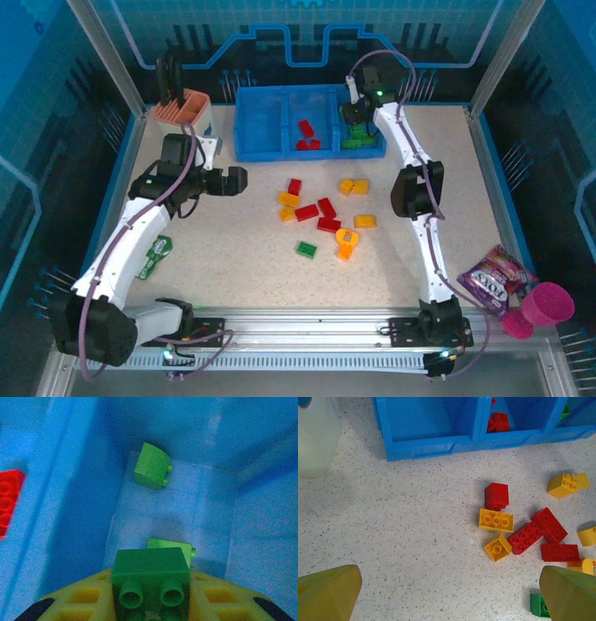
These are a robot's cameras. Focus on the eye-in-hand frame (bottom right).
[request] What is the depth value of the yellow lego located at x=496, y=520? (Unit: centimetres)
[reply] 32 centimetres
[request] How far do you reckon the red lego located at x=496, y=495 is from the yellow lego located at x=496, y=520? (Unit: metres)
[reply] 0.04 metres
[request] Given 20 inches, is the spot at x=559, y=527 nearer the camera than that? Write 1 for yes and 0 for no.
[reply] 1
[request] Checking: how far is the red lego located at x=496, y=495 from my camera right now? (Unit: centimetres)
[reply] 31 centimetres
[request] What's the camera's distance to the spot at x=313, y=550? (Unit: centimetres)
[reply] 26 centimetres
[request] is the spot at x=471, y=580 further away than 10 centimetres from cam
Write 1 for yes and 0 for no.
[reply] 1
